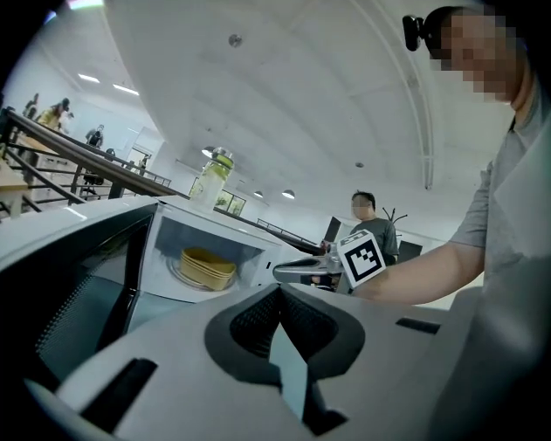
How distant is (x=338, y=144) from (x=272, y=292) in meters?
3.846

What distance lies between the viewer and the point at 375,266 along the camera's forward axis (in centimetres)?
17.1

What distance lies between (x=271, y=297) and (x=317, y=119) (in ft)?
11.360

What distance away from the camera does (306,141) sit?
325.0 centimetres

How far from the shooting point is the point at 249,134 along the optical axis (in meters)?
3.611

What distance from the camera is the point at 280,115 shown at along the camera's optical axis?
105.99 inches

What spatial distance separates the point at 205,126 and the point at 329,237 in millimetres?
6118

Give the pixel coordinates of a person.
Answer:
[372, 226]

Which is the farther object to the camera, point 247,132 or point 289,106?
point 247,132

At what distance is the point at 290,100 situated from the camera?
220.9 cm

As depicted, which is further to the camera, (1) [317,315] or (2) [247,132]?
(2) [247,132]

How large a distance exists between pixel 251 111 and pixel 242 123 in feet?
1.978

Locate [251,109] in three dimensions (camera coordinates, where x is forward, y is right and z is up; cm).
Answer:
(268.4, -59.4, 276.3)

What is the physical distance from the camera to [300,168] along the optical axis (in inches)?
179.99

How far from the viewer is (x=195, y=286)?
1.053ft

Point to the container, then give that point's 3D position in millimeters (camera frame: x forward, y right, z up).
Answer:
(206, 268), at (338, -195, -136)

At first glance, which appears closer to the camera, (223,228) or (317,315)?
(317,315)

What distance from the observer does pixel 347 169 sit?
3.715m

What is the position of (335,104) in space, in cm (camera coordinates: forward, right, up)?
(193.1, 116.9, 226.9)
